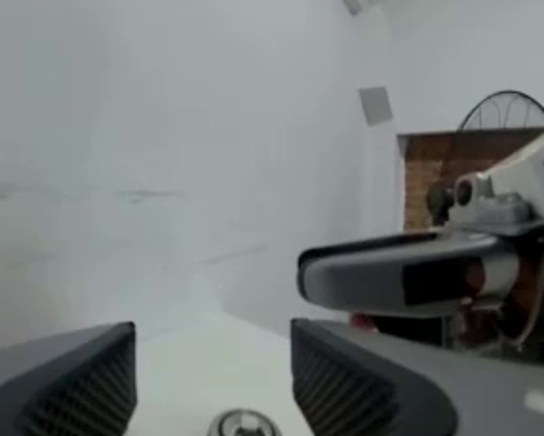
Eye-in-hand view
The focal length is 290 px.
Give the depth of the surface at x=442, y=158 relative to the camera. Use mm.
1543 millimeters

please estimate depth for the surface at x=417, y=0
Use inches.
54.9 inches

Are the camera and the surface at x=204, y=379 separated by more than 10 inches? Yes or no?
Yes

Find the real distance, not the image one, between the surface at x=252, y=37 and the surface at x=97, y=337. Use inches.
32.4 inches

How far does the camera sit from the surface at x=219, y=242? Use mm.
655 millimeters

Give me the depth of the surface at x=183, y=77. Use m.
0.524 meters

